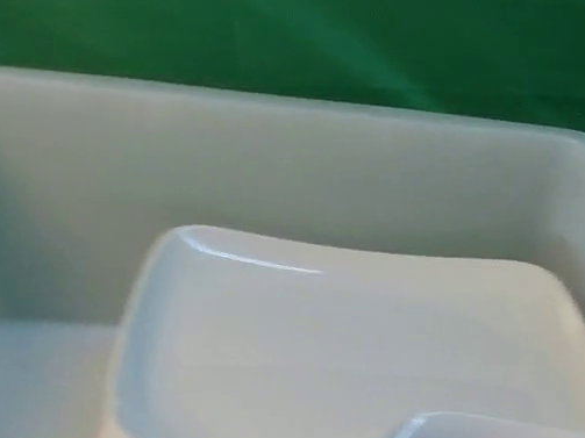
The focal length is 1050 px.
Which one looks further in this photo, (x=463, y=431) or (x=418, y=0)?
(x=418, y=0)

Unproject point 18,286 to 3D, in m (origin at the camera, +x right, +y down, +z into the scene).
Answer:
(-0.155, 0.039, 0.619)

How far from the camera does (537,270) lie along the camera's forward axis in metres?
0.593

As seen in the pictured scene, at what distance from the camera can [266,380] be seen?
492mm

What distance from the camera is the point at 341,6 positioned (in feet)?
2.041

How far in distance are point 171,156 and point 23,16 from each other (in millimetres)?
108

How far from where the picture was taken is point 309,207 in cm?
61.7

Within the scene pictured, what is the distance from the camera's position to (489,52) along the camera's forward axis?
2.120 ft

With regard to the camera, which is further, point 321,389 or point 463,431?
point 321,389

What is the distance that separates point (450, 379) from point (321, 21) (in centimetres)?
23.3

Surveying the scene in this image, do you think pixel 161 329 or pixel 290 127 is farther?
pixel 290 127

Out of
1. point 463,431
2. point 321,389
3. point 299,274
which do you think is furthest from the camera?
point 299,274

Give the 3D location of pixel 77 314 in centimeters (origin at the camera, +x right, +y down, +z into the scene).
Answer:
(-12.4, 5.6, 62.7)

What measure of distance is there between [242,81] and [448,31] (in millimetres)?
127

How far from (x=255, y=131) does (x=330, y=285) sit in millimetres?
96

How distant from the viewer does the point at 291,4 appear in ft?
2.028

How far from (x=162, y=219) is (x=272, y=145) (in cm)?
7.6

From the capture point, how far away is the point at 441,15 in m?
0.632

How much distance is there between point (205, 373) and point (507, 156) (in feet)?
0.782

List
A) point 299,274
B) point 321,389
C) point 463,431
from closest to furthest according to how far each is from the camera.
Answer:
point 463,431 → point 321,389 → point 299,274

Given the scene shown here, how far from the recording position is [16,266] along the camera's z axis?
0.615 meters

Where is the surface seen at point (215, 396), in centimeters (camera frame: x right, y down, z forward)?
(-3.4, 8.0, 47.2)

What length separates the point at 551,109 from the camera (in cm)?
66.8
